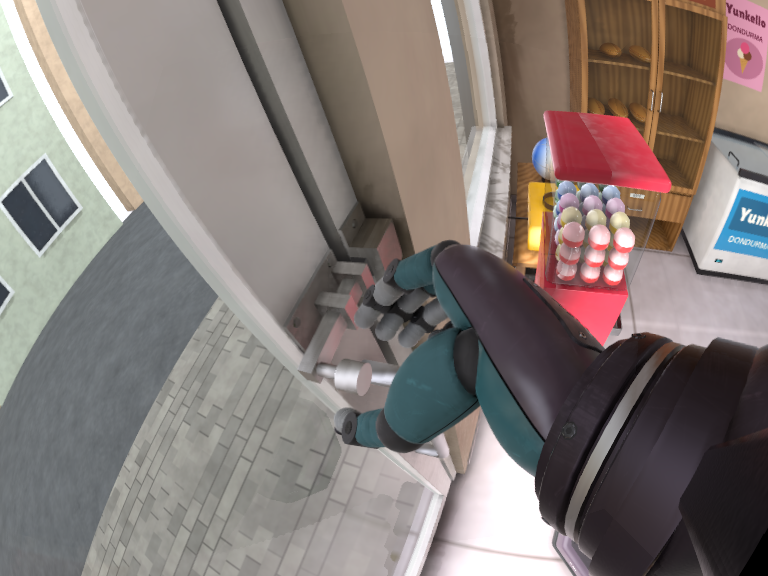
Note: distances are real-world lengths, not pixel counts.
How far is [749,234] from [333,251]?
7.934ft

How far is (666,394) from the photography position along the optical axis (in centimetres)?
4.3

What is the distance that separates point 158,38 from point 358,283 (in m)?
0.21

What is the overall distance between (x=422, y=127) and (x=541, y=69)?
1959 millimetres

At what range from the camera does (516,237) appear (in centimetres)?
113.5

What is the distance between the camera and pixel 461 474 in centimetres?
127.0

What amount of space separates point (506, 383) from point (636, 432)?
0.04 meters

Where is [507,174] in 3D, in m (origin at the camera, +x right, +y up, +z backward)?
(0.517, 0.475, -1.244)

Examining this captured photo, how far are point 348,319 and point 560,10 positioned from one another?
2.14 m

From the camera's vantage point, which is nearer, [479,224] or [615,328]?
[615,328]

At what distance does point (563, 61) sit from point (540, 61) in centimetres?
14.7

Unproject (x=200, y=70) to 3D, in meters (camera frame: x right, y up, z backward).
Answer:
(-0.094, 0.111, -0.122)

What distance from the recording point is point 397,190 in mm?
248

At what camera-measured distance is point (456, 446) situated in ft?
2.78

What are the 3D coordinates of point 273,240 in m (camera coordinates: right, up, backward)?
(-0.070, 0.030, -0.197)

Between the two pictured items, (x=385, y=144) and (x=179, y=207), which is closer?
(x=179, y=207)

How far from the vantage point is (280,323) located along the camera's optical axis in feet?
0.69

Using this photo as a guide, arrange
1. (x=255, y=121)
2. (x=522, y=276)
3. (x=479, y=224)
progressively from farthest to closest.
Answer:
(x=479, y=224) → (x=255, y=121) → (x=522, y=276)

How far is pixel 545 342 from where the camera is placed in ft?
0.26

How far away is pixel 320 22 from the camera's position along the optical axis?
15.5 cm

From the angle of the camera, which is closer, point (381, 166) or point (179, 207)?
point (179, 207)

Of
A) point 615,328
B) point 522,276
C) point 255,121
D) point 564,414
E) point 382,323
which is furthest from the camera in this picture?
point 615,328

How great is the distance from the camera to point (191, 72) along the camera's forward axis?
4.65 inches
